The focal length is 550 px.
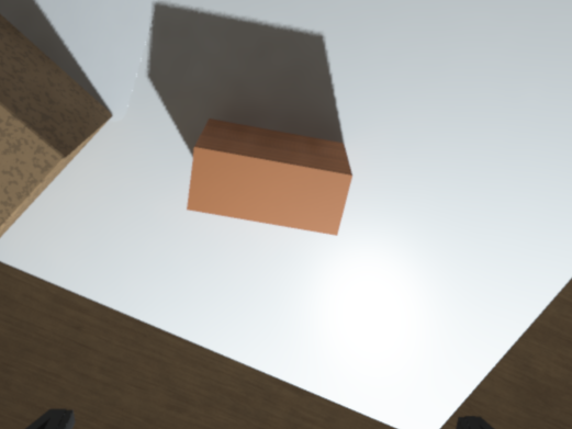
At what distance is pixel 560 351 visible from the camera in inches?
59.72

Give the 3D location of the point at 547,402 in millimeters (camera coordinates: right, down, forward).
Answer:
(748, 538, 1594)

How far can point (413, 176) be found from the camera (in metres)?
0.352

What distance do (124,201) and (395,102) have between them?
184 mm

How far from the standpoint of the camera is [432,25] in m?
0.314

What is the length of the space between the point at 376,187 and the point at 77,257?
20.8cm

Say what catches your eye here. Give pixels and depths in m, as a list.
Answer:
- block (269, 177): 0.295 m

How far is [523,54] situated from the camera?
32.0cm

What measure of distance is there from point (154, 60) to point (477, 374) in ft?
1.051

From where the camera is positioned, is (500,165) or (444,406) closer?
(500,165)

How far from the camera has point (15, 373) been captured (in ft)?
5.170

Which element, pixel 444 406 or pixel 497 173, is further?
pixel 444 406

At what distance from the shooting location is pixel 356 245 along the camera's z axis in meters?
0.374

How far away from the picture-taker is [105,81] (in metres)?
0.329

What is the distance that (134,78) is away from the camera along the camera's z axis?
0.328m

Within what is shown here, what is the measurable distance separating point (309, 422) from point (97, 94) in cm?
148.8

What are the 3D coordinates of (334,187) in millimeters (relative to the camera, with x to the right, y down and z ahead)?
(26, -15, 297)
